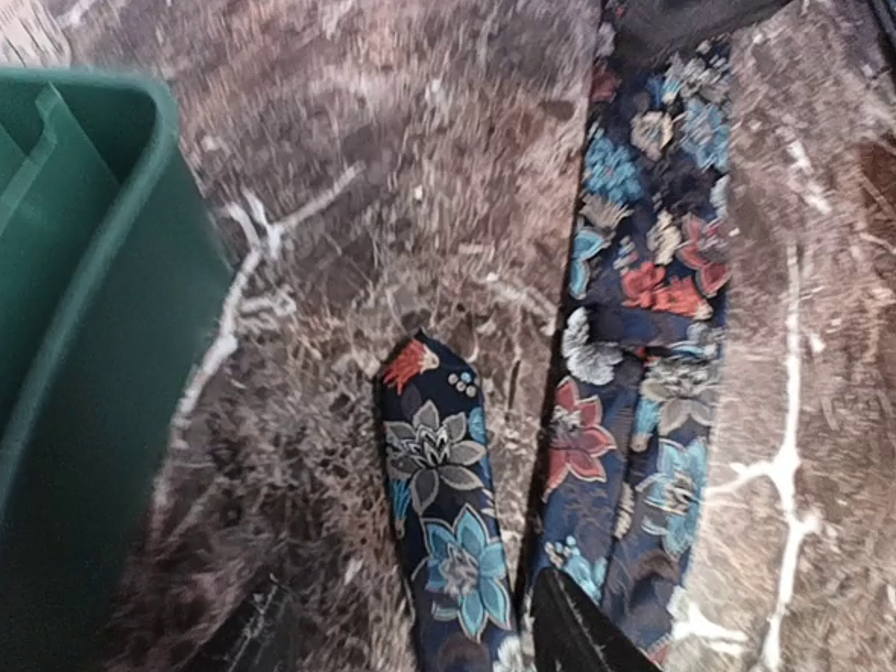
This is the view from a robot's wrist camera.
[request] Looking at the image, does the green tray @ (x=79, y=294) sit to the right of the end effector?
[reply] no
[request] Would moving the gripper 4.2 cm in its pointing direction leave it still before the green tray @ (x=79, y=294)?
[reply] no
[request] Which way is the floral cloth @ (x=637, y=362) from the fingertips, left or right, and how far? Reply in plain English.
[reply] The lateral move that lines the hand up with the floral cloth @ (x=637, y=362) is 7.9 cm to the right.
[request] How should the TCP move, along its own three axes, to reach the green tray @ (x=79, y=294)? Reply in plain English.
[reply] In the end effector's own frame, reaching the green tray @ (x=79, y=294) takes a move of 7.1 cm to the left, 5.4 cm up and 2.7 cm forward.
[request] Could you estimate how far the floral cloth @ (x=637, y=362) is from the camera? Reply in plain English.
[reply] The floral cloth @ (x=637, y=362) lies at roughly 17.0 cm from the camera.
